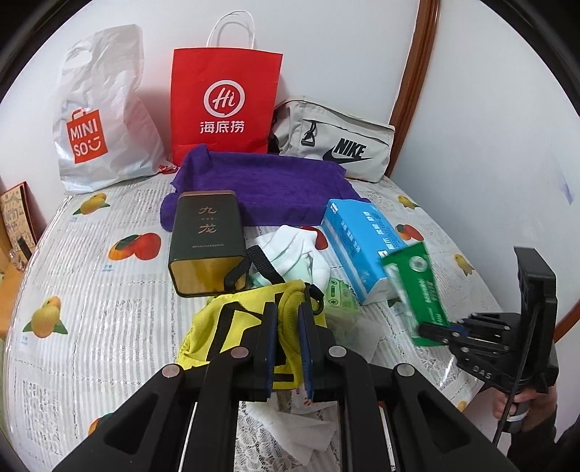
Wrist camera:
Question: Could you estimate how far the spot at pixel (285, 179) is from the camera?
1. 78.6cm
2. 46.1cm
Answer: 2. 46.1cm

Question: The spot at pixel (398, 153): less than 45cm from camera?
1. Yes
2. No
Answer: 2. No

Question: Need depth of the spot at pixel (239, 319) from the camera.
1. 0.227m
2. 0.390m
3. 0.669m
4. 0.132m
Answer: 4. 0.132m

